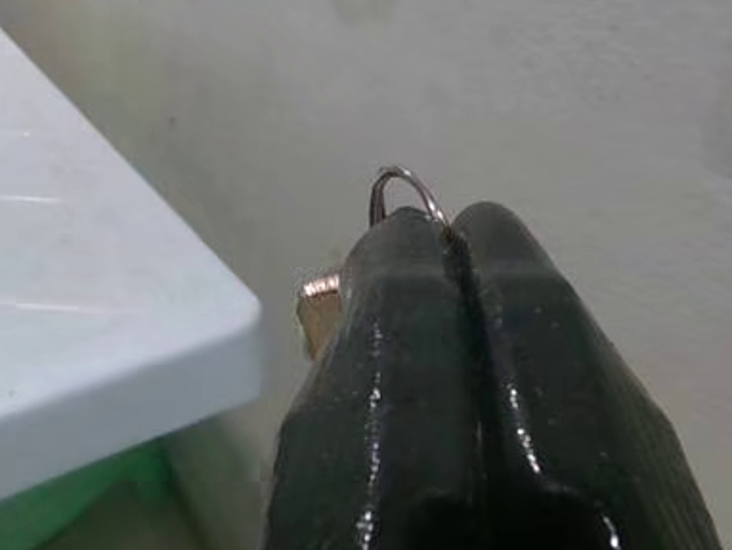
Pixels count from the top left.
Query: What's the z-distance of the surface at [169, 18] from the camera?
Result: The depth is 722 millimeters.
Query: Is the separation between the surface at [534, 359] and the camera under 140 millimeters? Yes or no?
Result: yes
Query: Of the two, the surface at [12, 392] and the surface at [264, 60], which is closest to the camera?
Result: The surface at [12, 392] is in front.
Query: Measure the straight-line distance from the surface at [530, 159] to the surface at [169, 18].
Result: About 492 millimeters.
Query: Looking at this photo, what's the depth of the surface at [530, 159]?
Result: About 348 millimeters.
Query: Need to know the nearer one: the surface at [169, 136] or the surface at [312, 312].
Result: the surface at [312, 312]
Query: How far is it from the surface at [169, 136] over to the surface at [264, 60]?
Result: Somewhere around 286 millimeters.
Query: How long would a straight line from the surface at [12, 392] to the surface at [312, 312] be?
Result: Just about 234 millimeters.
